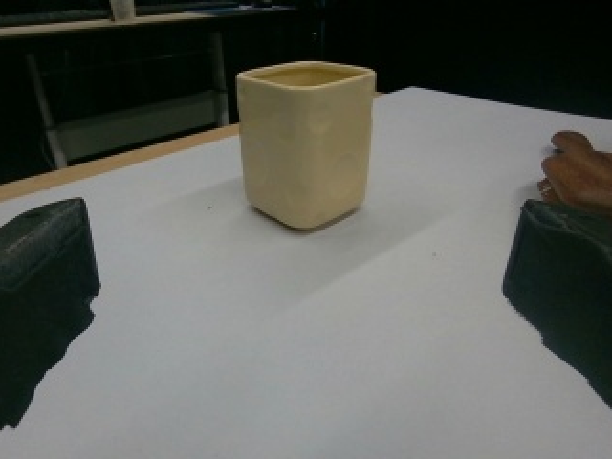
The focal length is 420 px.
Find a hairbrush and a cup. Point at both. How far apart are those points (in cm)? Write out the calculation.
Hairbrush: pixel (605, 182), depth: about 27.8 cm
Cup: pixel (306, 144), depth: about 27.6 cm
Difference across the image: about 20.4 cm
Depth difference = 27.8 - 27.6 = 0.2 cm
Distance = sqrt(difference across the image^2 + depth difference^2) = sqrt(20.4^2 + 0.2^2) = 20.4 cm
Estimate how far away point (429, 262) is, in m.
0.28
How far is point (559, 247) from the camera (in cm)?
7.2
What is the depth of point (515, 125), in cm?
52.1
